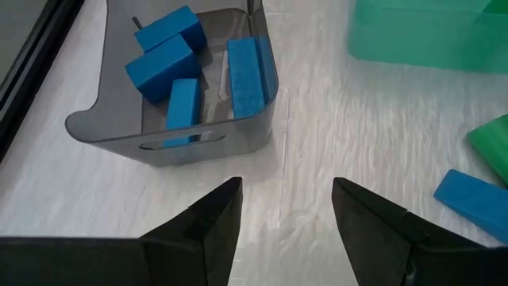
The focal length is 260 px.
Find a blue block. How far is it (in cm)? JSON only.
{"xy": [168, 63], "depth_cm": 23.1}
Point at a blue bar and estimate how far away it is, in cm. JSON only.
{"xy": [248, 96], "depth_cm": 22.6}
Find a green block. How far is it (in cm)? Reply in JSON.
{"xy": [487, 137], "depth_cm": 19.9}
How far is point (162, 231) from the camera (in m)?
0.06
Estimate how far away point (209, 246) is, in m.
0.07
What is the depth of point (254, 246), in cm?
20.3
